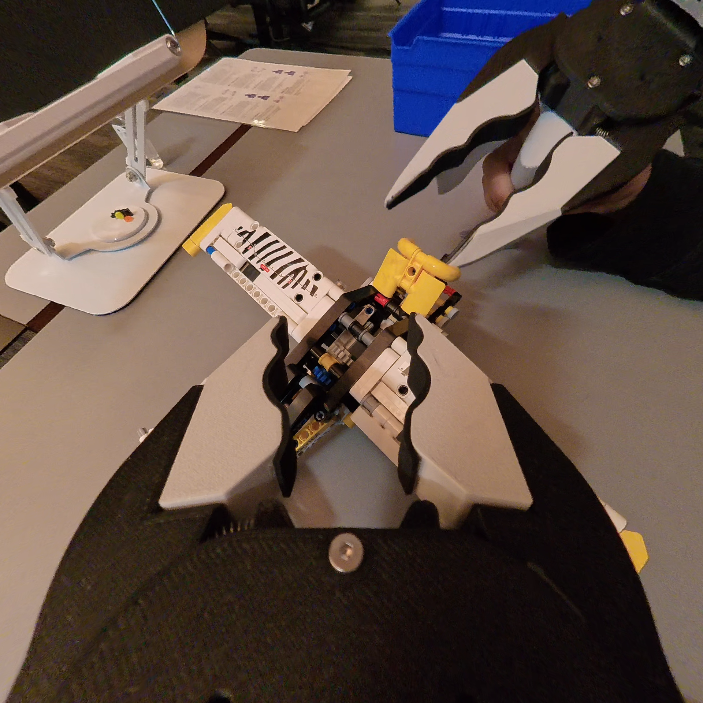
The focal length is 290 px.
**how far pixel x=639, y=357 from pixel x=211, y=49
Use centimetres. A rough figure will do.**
347 centimetres

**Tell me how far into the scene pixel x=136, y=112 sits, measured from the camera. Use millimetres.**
292 millimetres

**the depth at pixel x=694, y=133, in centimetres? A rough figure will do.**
154 centimetres

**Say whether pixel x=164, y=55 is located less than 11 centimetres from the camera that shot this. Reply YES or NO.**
NO

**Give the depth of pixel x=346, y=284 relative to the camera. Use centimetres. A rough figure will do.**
30 centimetres

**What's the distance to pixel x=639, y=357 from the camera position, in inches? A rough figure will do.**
10 inches

